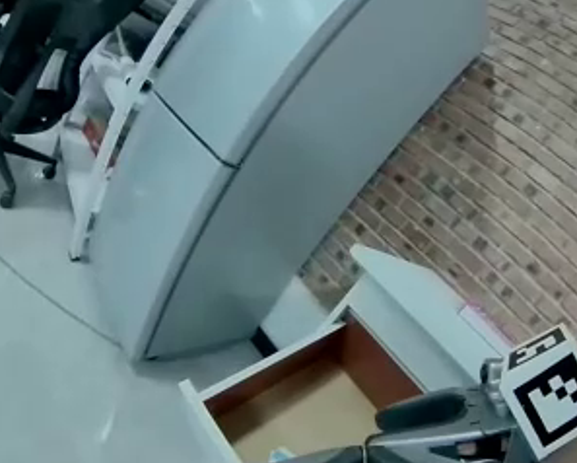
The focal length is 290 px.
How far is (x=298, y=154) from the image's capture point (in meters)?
0.756

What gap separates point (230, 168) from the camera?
66.9 cm

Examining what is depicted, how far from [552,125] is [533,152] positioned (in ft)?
0.414

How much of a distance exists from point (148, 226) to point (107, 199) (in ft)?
1.142

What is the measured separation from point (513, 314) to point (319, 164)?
754 mm

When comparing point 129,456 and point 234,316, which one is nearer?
point 129,456

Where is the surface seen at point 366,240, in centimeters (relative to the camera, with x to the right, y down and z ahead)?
(28.8, 2.7, 108.6)

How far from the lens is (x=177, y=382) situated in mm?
904

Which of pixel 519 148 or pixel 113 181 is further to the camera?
pixel 113 181

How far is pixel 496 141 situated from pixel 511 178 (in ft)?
0.474

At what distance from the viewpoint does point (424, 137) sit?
1.012 meters

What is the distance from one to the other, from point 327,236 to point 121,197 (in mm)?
743

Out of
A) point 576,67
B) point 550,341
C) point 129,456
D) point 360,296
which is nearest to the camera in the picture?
point 550,341

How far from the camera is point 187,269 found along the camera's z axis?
0.774 m

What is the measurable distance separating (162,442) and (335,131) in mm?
988

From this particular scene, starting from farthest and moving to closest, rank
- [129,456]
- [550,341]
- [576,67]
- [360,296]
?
[576,67]
[129,456]
[360,296]
[550,341]

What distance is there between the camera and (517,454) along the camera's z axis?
0.421ft

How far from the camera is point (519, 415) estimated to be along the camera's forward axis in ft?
0.429

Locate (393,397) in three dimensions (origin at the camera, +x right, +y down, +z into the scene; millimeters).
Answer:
(182, 298, 447)

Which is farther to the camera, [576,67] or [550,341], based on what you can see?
[576,67]

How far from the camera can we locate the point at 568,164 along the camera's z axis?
2.268ft

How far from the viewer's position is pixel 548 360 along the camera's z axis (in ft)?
0.440

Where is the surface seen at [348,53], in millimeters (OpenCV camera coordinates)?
(115, -402, 631)
